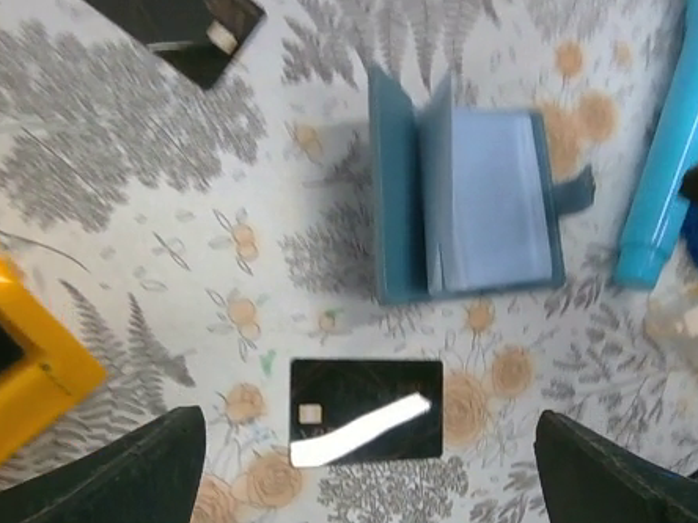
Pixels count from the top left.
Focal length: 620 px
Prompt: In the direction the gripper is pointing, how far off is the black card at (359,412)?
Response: Roughly 3.8in

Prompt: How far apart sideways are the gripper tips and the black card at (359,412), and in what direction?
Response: 0.3in left

